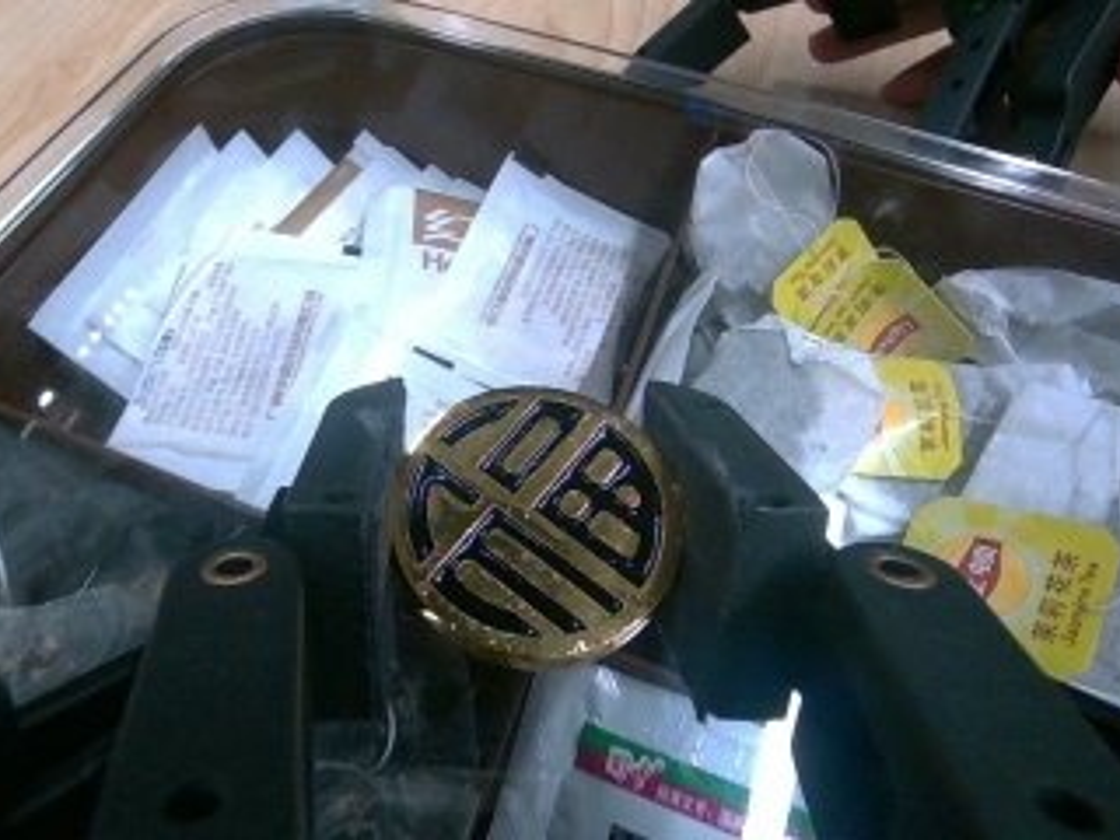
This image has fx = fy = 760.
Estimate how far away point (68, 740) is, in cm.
6.5
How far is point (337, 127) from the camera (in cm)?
21.1
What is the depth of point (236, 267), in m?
0.18
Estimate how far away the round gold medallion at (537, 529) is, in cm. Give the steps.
Real size ≈ 3.6 cm
Endpoints: (509, 389), (563, 660)
Apparent size = √((563 - 509)² + (660 - 389)²) = 276 px
Distance = focal length × real size / apparent size = 760 × 3.6 / 276 = 9.9 cm
